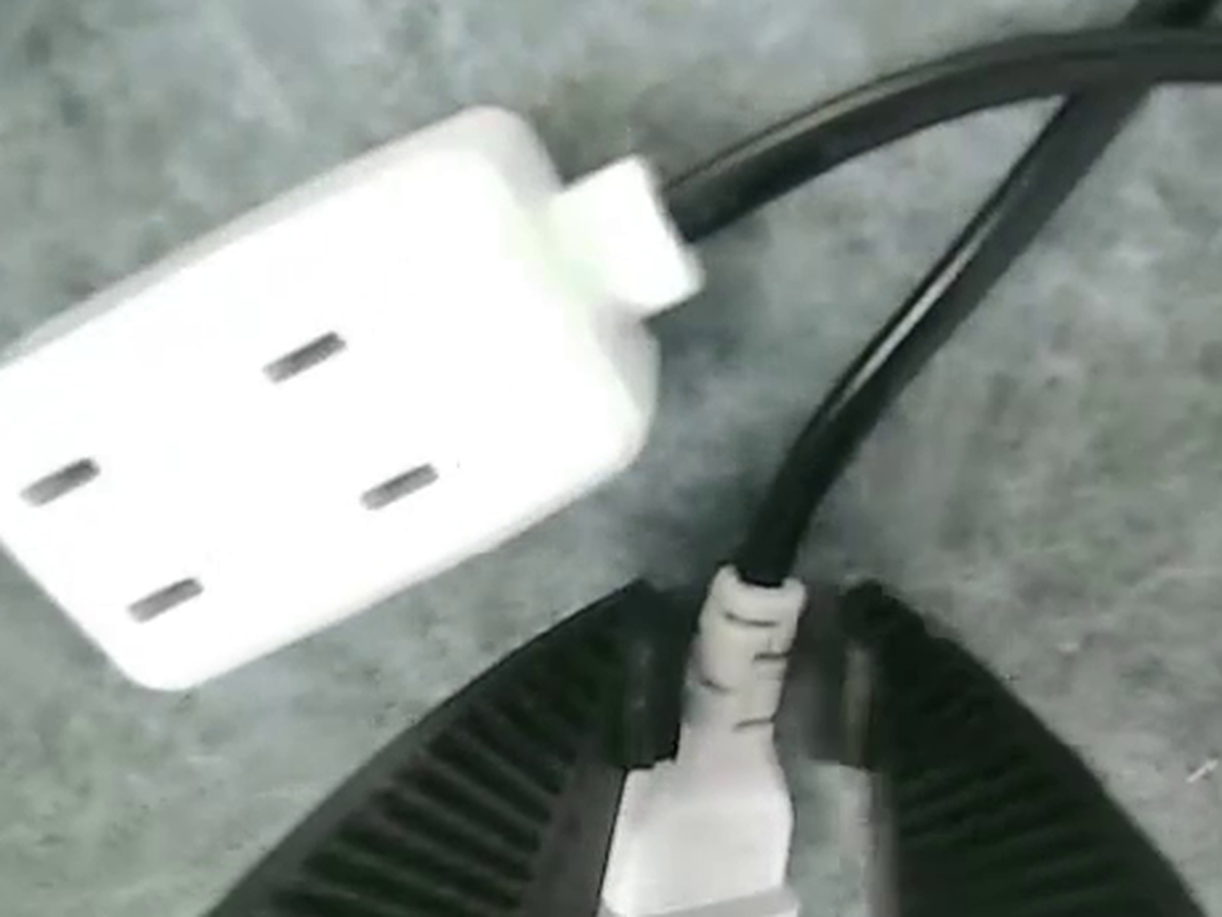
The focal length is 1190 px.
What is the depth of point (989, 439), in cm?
11.1
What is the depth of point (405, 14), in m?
0.095
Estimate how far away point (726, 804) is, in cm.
11.8
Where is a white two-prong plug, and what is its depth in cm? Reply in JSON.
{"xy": [699, 830], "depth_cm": 11.8}
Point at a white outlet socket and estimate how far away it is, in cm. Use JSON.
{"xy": [306, 442], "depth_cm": 8.5}
